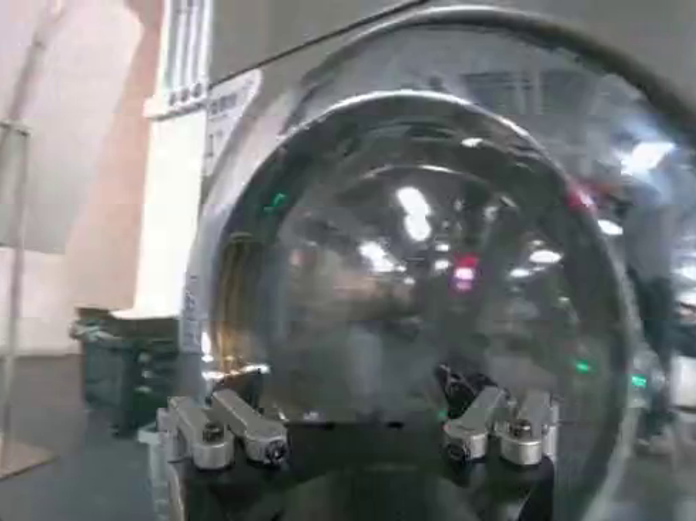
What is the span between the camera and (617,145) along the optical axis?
35.0 cm

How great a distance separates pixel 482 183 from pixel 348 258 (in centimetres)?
17.2

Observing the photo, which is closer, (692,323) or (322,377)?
(692,323)

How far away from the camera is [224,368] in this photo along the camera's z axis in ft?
1.851

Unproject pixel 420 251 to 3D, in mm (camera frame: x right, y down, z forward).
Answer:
(74, -9, 490)

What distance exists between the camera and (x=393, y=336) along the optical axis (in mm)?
504

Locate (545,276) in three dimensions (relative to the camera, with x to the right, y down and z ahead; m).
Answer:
(0.170, 0.014, 0.410)

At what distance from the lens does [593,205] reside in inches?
14.10

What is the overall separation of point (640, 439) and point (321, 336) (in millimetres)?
326

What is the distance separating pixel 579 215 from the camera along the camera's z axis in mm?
370

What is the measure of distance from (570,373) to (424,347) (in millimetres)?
141

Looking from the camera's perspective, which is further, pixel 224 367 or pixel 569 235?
pixel 224 367

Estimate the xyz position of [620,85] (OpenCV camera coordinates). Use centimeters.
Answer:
(20.0, -12.8, 35.2)

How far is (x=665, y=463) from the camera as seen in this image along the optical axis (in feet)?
1.067

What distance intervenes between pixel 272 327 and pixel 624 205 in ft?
1.313

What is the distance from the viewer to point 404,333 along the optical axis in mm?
497

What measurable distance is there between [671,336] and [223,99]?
1.850 ft

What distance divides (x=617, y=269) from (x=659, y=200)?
5.5 centimetres

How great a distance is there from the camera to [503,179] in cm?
42.8

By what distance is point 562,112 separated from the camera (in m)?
0.374

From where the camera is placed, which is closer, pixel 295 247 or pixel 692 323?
pixel 692 323
